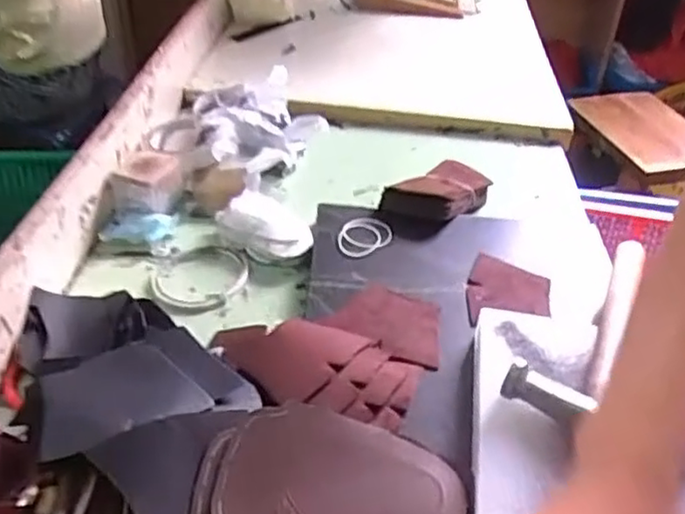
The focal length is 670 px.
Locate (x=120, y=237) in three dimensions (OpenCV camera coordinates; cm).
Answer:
(-21.8, -1.9, 66.7)

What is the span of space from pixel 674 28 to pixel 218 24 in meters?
1.715

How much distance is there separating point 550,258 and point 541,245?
0.033 metres

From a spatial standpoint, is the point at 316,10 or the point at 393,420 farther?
the point at 316,10

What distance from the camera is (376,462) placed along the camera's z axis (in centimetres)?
45.2

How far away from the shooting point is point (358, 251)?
0.656 m

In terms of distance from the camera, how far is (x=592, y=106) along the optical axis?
156.5 cm

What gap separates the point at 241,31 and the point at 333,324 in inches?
26.98

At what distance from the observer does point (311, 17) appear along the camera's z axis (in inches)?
45.32

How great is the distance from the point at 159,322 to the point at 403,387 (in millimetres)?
206

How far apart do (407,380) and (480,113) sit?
1.714 meters

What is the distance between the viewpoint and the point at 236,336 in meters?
0.579

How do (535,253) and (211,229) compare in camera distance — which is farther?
(535,253)

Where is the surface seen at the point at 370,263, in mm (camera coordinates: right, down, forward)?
(27, 6, 643)

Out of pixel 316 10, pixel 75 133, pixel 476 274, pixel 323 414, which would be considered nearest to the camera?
pixel 323 414

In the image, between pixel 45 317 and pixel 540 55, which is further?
pixel 540 55

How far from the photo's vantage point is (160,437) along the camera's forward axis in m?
0.448

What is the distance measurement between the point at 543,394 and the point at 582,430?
0.129 m

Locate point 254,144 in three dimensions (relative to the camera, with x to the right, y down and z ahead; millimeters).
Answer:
(-102, -131, 781)

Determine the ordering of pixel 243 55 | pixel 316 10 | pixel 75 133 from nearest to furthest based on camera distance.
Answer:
pixel 243 55
pixel 316 10
pixel 75 133

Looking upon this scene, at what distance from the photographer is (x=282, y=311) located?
60.8 centimetres

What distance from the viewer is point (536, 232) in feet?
3.311

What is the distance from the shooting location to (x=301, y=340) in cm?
55.2
